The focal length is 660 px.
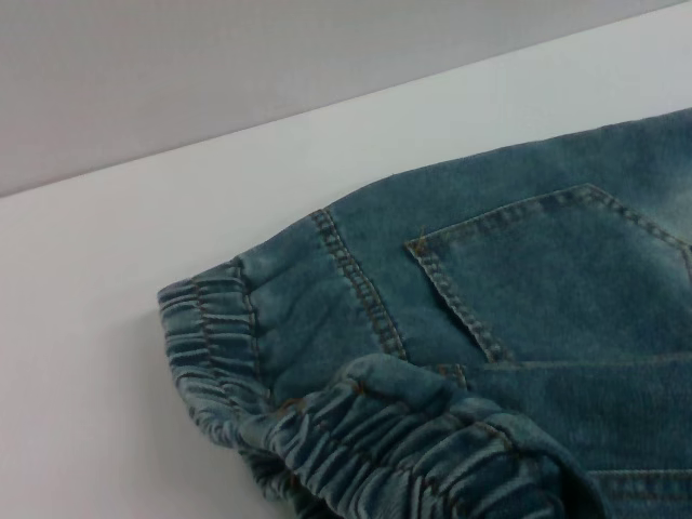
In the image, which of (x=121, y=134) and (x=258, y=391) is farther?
(x=121, y=134)

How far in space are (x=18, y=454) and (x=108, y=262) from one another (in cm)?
10.9

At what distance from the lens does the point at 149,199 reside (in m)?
0.386

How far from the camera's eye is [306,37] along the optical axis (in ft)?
1.237

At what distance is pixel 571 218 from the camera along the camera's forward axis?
0.357m

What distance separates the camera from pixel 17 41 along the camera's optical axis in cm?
32.0

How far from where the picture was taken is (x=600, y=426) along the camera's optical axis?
0.284m

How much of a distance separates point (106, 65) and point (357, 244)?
0.161 meters

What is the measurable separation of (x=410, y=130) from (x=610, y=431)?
8.65 inches

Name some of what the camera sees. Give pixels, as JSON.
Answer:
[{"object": "patch pocket", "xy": [550, 271]}, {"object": "shorts", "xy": [357, 433]}]

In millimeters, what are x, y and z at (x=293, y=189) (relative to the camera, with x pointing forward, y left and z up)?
(389, 27, 43)

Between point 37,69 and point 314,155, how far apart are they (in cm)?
15.7

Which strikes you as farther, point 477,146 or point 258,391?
point 477,146

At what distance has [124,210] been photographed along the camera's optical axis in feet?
1.249

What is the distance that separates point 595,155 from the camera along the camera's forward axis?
0.386 metres

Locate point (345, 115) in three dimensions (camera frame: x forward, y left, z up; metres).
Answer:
(0.428, -0.004, 0.096)

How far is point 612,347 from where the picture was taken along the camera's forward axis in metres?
0.311

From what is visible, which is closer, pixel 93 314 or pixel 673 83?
pixel 93 314
